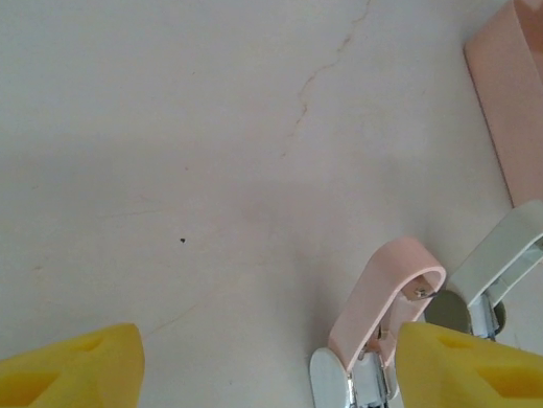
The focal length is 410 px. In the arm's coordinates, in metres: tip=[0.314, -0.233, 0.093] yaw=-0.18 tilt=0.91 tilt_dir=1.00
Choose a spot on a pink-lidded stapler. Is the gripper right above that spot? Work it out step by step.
Pink-lidded stapler: at (353, 382)
Where the gripper would land: (184, 347)
Offset right in the image ≈ 0.060 m
Offset up in the image ≈ -0.013 m
Image right, in the arm's axes = (cos(yaw), sin(yaw)) = (cos(-0.18), sin(-0.18)) = (0.984, -0.179)
Image up, in the arm's axes = (-sin(yaw), cos(yaw)) = (0.179, 0.984)
Move = offset right × image right + offset up × image up = 0.060 × (0.984, -0.179) + (-0.013) × (0.179, 0.984) = (0.057, -0.024) m
Goal = tip + move = (0.314, -0.233) + (0.057, -0.024) = (0.371, -0.257) m
Distance to move = √(0.057² + (-0.024)²) = 0.062 m
Lined up (within 0.02 m)? 0.062 ≥ 0.02, so no
